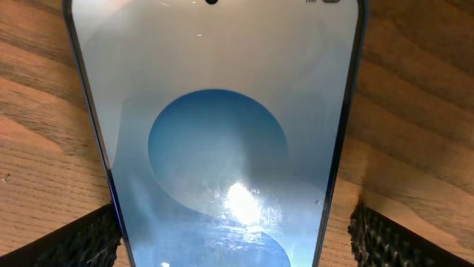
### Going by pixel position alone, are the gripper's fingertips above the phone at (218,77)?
No.

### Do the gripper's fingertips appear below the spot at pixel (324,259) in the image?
No.

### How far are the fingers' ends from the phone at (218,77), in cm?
About 5.8 cm.

